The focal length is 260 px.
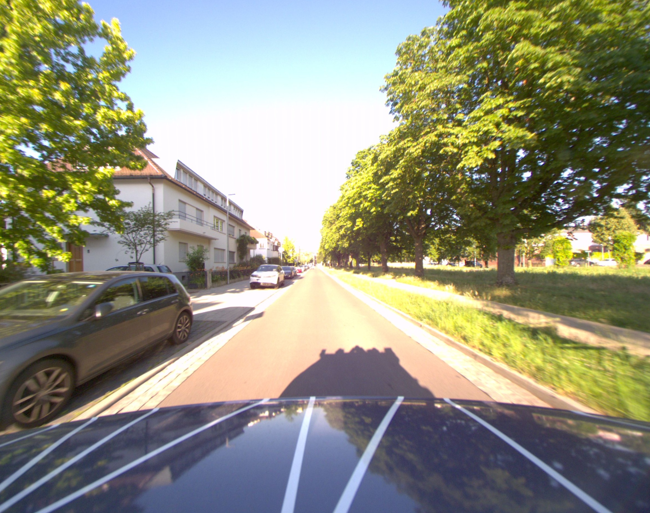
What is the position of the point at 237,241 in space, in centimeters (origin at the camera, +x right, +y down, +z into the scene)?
(-1108, -181, 3196)

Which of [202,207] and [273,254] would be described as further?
[273,254]

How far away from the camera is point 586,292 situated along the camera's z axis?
10834 millimetres

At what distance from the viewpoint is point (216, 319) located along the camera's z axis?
796 cm

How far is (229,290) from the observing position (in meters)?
16.4

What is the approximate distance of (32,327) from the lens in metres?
2.84

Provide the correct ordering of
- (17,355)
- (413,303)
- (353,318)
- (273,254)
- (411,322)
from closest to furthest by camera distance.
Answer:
(17,355) → (411,322) → (353,318) → (413,303) → (273,254)

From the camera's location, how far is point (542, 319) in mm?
7287

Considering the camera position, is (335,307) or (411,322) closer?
(411,322)

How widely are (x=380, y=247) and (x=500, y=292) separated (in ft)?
67.4

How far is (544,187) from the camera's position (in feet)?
37.7

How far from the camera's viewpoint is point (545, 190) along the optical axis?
37.2 feet

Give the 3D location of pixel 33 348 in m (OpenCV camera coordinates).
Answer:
(-2.93, 0.92, 2.43)

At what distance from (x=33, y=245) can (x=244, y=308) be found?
6.19 meters

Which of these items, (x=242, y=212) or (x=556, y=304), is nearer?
(x=556, y=304)

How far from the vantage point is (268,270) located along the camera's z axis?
19.9 meters

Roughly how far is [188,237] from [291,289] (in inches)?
361

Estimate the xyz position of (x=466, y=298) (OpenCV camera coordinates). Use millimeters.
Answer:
(5867, 1751, 11121)

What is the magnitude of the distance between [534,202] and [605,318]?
622 cm

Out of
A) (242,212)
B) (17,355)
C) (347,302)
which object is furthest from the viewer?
(242,212)

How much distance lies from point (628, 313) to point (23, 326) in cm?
1203

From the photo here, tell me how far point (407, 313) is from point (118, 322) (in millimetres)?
7416

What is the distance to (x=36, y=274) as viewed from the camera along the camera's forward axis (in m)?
6.53
